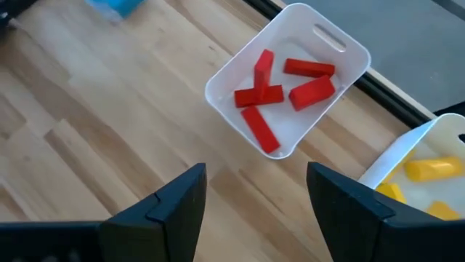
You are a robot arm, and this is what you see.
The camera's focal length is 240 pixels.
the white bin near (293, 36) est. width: 8.1 in
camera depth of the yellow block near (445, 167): 13.0 in
